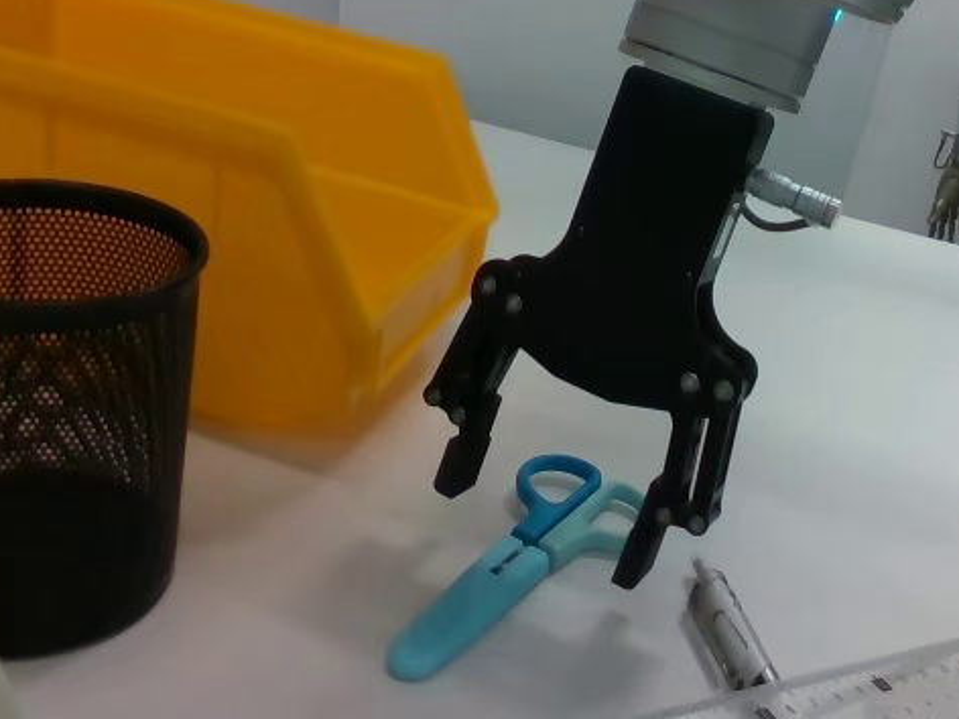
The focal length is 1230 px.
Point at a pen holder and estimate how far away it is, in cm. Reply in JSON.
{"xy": [57, 395], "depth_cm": 30.2}
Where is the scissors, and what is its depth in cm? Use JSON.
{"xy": [494, 573], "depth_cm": 38.6}
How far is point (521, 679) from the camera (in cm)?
35.5
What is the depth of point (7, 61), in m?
0.408
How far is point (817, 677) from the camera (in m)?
0.370
